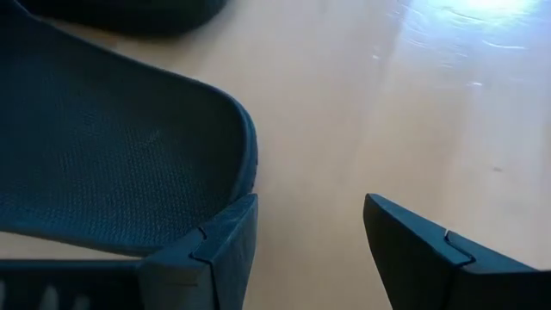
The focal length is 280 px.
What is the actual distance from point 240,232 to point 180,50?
0.374 ft

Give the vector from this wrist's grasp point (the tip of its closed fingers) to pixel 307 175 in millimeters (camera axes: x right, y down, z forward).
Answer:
(4, -10, 25)

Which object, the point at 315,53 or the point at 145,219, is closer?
the point at 145,219

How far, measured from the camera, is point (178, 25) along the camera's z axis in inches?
5.98

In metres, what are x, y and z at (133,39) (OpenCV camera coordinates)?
(-0.079, -0.064, 0.150)

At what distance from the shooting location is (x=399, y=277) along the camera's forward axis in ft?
0.258

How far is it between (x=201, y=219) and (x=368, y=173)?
82 millimetres

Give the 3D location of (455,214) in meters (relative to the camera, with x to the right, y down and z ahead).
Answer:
(0.087, 0.028, 0.135)

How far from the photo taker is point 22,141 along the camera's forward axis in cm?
12.6

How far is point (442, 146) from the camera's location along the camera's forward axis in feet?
0.485

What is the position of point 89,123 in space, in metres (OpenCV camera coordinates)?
(-0.090, -0.016, 0.132)

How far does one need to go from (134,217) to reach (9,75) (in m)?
0.097

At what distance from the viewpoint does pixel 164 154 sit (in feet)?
0.424

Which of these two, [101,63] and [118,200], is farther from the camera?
[101,63]

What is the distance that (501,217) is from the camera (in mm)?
138

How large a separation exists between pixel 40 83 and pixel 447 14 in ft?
0.792

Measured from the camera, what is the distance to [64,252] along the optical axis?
113mm

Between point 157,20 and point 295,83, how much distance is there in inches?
3.18

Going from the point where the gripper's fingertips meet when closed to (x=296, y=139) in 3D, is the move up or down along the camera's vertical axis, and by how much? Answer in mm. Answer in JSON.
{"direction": "up", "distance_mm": 28}

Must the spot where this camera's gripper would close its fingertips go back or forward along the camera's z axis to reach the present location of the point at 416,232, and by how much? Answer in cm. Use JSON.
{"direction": "back", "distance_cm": 3.8}

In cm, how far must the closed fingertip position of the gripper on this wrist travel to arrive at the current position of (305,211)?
2.0

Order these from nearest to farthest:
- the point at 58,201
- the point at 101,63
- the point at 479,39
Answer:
the point at 58,201 < the point at 101,63 < the point at 479,39

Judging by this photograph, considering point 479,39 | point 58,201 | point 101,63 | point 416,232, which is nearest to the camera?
point 416,232

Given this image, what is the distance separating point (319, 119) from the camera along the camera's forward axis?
14.5 cm

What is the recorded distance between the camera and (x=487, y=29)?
18.2 centimetres

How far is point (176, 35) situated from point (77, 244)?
115mm
